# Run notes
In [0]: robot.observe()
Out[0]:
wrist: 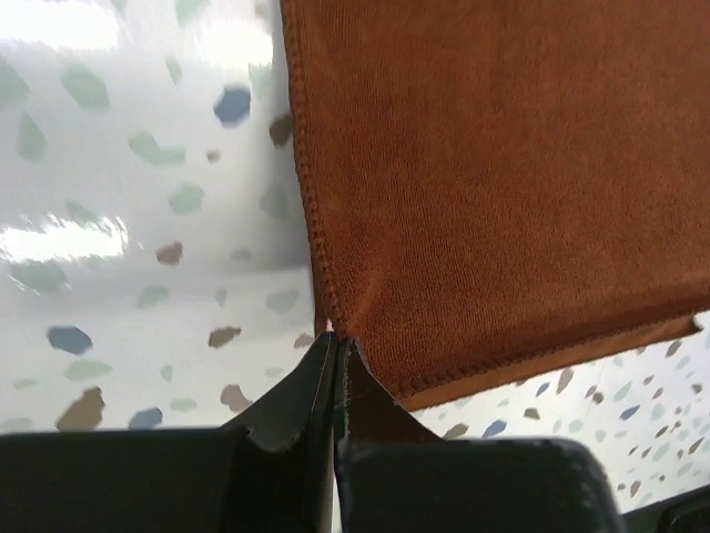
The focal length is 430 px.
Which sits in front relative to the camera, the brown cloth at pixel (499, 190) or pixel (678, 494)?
the brown cloth at pixel (499, 190)
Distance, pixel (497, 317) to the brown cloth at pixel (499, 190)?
2.6 in
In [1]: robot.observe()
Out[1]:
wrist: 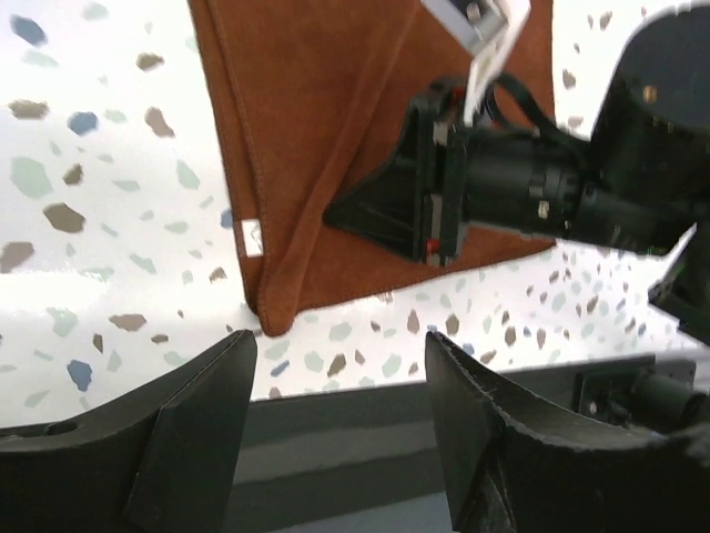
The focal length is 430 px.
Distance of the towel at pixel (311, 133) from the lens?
11.9 in
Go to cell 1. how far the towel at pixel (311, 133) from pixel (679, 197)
8.6 in
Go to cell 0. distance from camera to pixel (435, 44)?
6.9 in
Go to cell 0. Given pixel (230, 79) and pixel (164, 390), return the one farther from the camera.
pixel (164, 390)
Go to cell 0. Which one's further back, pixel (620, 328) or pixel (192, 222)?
pixel (620, 328)
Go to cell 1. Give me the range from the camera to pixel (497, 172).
8.8 in
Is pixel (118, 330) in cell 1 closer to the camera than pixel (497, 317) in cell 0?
no
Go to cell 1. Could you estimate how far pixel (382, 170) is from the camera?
10.0 in
